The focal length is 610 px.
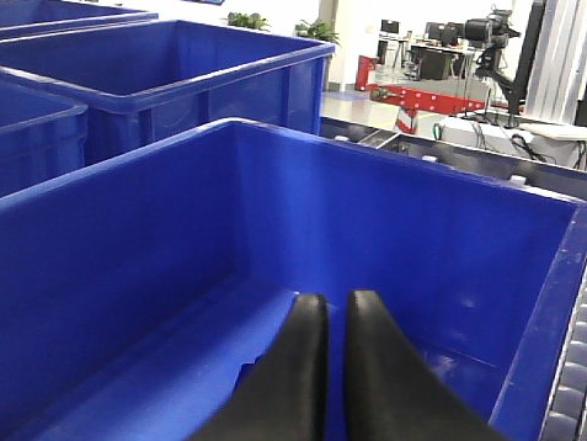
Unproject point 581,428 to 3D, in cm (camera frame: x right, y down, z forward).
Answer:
(16.6, 11.9, 35.2)

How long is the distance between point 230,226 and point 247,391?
0.535 meters

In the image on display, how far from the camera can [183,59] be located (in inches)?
45.66

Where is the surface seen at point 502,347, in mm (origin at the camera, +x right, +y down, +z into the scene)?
(182, 111, 528)

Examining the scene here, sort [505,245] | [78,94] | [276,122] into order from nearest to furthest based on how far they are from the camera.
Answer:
[505,245] → [78,94] → [276,122]

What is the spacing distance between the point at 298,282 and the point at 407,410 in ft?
1.790

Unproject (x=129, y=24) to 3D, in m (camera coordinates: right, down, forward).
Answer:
(-0.281, -0.339, 1.058)

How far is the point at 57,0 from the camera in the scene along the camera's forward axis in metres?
1.181

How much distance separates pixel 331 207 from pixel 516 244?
17.0cm

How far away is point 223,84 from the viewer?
0.769 m

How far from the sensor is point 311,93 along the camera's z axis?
3.259 ft

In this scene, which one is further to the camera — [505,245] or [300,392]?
[505,245]

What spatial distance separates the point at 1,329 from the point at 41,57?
612 millimetres

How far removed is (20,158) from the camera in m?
0.589

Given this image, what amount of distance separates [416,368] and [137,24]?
3.539 ft

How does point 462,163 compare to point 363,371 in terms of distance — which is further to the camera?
point 462,163

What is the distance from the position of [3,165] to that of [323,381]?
554 millimetres

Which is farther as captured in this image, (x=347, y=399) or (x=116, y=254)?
(x=116, y=254)

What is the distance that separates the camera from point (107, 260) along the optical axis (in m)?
0.492

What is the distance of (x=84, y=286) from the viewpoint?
480 millimetres

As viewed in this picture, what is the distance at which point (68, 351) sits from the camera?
0.484m

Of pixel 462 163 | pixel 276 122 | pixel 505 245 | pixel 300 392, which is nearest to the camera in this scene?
pixel 300 392

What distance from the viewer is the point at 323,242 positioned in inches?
23.27
